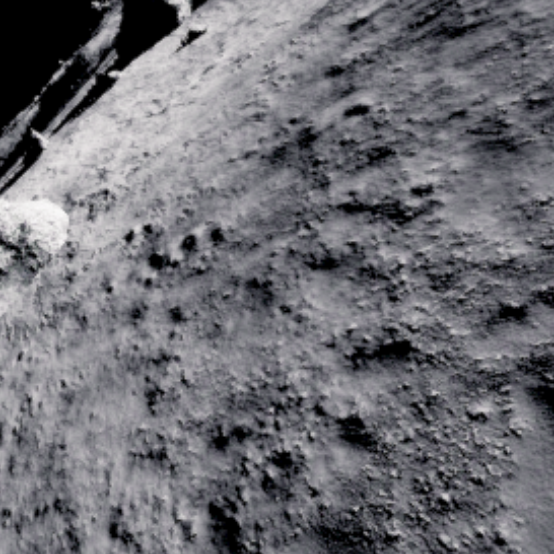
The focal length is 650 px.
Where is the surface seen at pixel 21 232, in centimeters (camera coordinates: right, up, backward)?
(-892, 156, -2137)

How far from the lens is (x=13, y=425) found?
46.4 feet

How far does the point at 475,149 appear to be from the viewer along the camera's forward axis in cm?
913

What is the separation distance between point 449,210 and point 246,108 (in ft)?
36.0

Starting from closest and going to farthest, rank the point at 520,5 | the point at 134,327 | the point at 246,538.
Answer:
the point at 246,538, the point at 520,5, the point at 134,327

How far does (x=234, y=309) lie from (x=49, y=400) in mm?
5433

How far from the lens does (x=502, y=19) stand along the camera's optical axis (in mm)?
10892

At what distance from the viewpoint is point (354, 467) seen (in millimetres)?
7112

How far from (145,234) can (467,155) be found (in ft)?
32.3

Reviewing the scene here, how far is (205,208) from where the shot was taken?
15033 millimetres

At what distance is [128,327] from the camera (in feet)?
44.4

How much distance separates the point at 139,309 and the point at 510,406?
9030mm

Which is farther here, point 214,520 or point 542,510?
point 214,520

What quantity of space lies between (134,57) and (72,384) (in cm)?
4485

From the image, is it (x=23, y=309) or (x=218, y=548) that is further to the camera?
(x=23, y=309)

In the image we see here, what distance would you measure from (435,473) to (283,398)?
2603mm

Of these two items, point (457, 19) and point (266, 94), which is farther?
point (266, 94)

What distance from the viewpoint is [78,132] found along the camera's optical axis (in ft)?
135

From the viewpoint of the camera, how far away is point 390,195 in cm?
987

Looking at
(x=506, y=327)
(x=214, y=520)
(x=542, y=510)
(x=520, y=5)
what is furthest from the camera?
(x=520, y=5)

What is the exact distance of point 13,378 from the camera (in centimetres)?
1601

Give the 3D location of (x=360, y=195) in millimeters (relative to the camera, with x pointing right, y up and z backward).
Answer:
(1230, 1319, -10489)

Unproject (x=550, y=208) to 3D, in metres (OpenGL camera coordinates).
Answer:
(2.84, 0.78, -7.49)
